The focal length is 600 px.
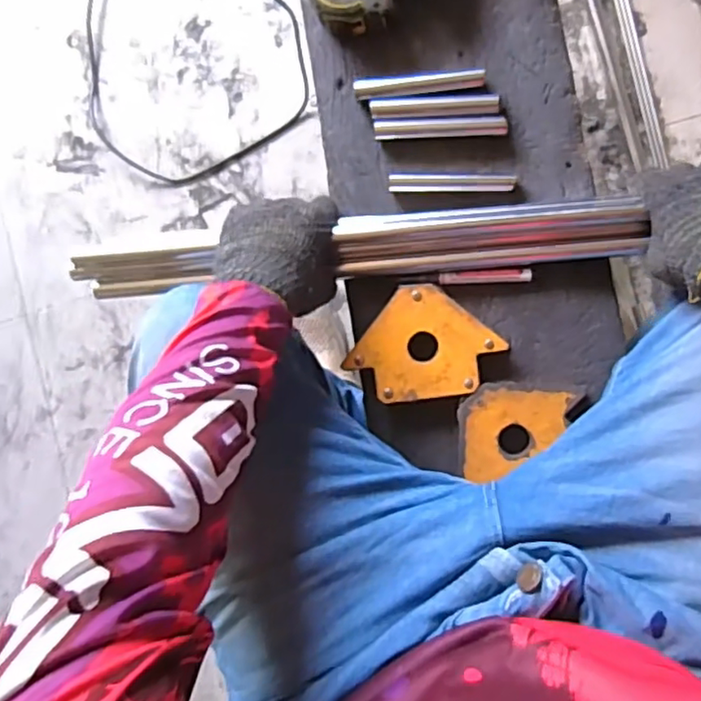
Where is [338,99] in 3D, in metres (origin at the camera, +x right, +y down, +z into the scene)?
(-0.010, -0.246, 0.577)

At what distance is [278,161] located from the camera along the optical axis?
993 mm

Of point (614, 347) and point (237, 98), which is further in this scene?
point (237, 98)

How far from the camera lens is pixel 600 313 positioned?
20.96 inches

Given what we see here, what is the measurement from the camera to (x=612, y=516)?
41.9 cm

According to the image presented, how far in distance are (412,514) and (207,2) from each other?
92.8cm

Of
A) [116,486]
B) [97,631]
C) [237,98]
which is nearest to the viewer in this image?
[97,631]

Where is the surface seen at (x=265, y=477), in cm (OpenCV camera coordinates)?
(-5.8, 9.1, 47.4)

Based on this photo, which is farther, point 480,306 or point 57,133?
point 57,133

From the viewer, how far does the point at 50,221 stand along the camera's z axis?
107.5cm

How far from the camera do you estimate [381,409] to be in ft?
1.871

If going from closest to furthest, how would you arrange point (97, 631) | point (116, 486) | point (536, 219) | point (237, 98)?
point (97, 631) < point (116, 486) < point (536, 219) < point (237, 98)

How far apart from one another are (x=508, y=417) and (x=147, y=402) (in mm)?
301

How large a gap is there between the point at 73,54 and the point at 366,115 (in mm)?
717

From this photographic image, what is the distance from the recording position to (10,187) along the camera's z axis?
107.8 centimetres

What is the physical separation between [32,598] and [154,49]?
3.145 feet

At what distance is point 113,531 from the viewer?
0.328 meters

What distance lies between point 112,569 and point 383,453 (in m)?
0.246

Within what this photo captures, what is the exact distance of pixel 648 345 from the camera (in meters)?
0.500

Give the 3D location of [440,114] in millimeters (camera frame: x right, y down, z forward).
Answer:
(86, -224, 546)

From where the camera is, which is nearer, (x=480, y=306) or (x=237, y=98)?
(x=480, y=306)

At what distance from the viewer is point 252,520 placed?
1.528 ft

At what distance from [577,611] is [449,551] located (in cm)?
9.4
